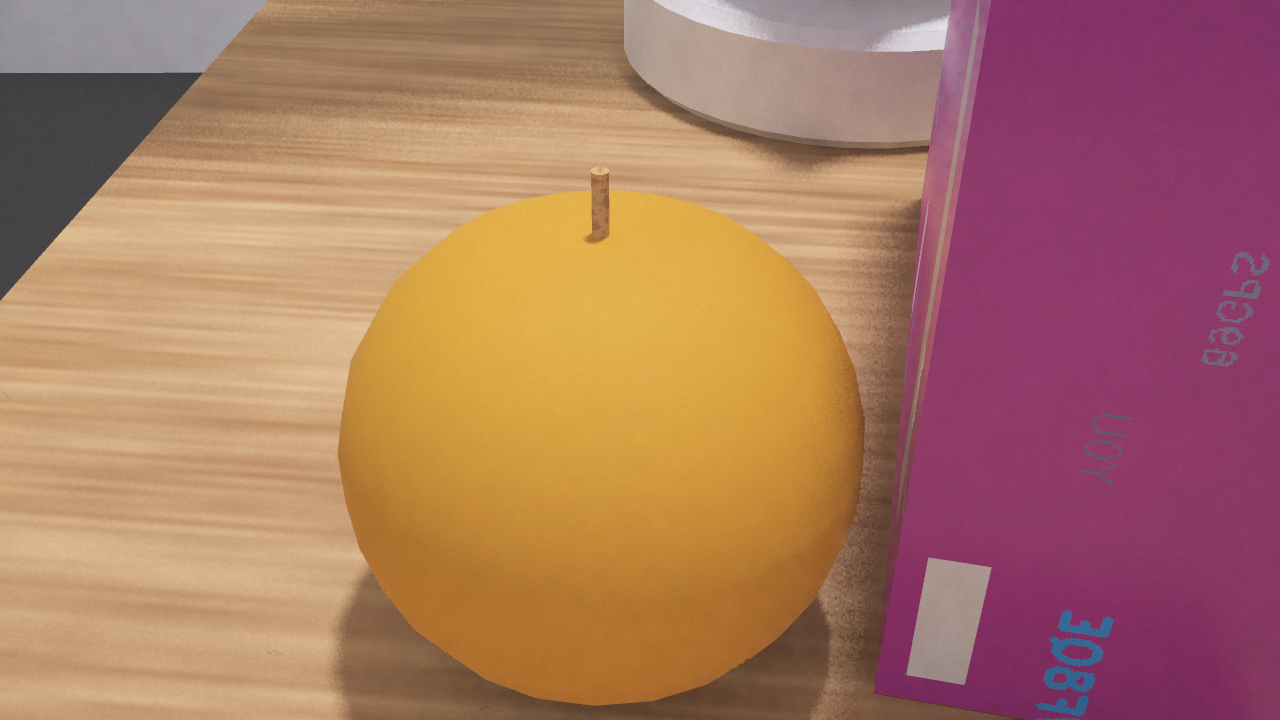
The segment joining the surface at (x=1235, y=311) and the surface at (x=575, y=179) has a length of 22.3 centimeters.
The front-to-back separation from the surface at (x=1235, y=311) back to the surface at (x=700, y=226) is 3.1 centimeters.
The surface at (x=532, y=217) is at a depth of 19.5 centimeters.
